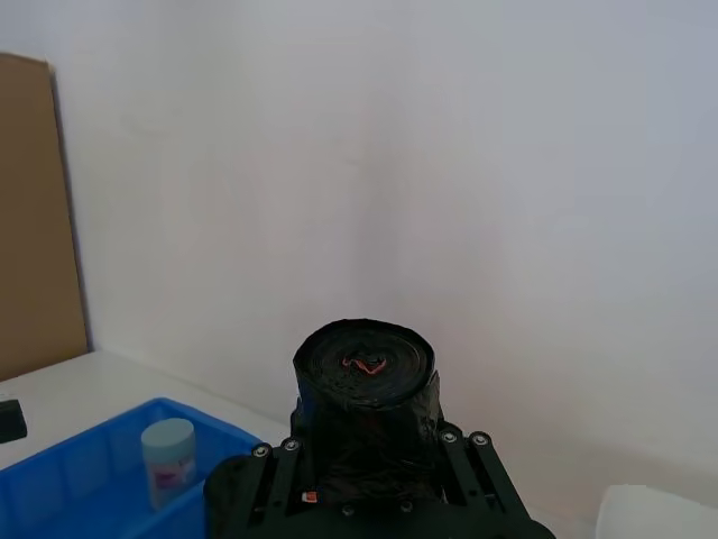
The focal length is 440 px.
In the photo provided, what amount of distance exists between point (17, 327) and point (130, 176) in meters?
0.322

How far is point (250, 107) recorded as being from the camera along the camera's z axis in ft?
1.723

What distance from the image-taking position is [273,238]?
550mm

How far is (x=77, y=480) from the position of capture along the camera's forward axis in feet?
1.474

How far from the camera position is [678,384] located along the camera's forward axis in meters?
0.353

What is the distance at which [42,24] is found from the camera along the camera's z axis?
2.311 feet

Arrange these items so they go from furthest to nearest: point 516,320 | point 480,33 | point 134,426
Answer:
point 134,426
point 516,320
point 480,33

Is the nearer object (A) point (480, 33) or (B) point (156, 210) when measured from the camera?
(A) point (480, 33)

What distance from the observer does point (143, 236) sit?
2.253ft

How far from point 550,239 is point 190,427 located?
39.1cm

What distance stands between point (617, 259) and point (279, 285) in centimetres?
37.3

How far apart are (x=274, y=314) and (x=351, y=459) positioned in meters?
0.463

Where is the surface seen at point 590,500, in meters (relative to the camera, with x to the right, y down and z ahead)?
(0.220, 0.217, 0.413)

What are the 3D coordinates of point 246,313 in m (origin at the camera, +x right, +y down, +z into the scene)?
(-0.152, 0.060, 0.605)

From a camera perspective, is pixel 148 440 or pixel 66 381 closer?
pixel 148 440

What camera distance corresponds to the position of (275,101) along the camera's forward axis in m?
0.505

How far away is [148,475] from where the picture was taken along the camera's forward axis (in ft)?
1.421

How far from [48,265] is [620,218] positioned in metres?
0.841

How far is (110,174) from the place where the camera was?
2.289ft

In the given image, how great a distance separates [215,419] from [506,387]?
0.313 meters

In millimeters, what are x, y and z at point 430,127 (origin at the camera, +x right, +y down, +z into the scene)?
(69, -135, 417)

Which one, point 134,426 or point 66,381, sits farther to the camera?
point 66,381

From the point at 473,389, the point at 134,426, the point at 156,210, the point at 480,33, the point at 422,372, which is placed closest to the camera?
the point at 422,372
